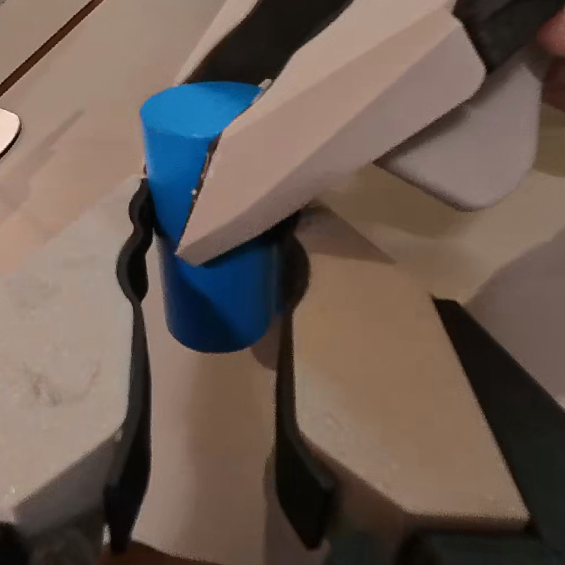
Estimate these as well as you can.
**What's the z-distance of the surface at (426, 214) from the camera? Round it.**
9 inches

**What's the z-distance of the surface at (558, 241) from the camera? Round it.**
8 inches

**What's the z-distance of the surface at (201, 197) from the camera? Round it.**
4 inches

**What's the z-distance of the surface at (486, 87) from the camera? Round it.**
4 inches

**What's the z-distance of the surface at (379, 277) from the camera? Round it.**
4 inches

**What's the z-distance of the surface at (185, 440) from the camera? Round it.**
8 inches

